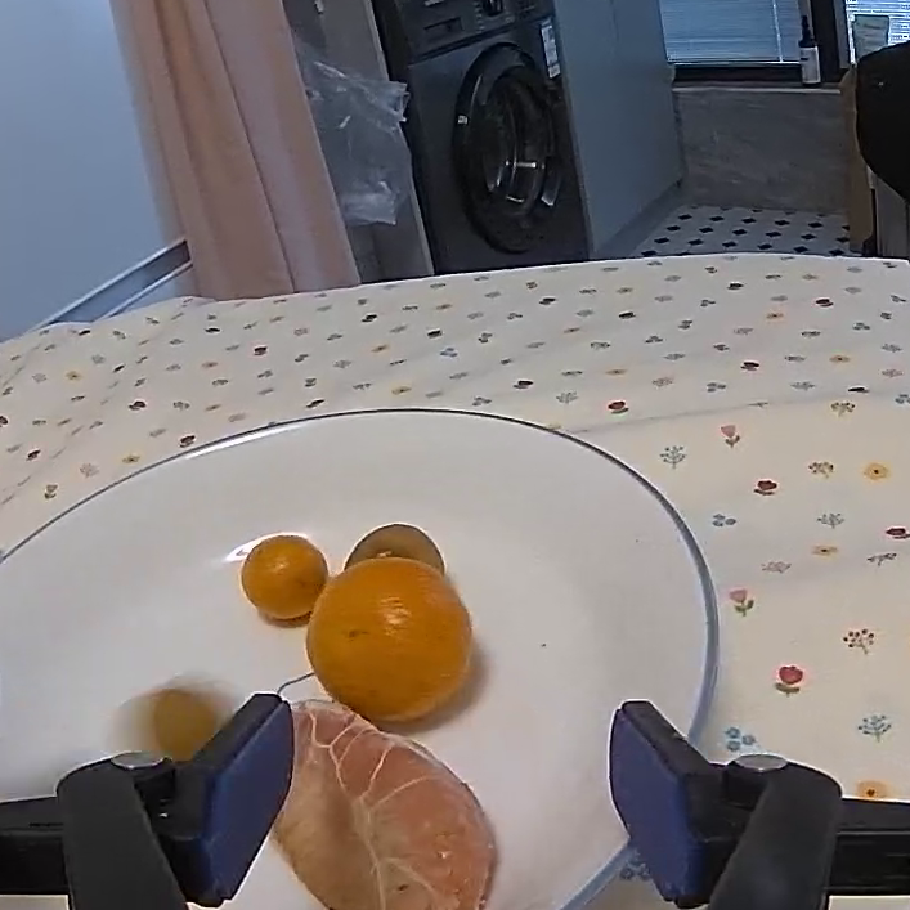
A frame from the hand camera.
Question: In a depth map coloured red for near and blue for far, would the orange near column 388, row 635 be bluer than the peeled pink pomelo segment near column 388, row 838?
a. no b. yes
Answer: b.

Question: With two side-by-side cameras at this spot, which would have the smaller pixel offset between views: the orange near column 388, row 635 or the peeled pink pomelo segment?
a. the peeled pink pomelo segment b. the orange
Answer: b.

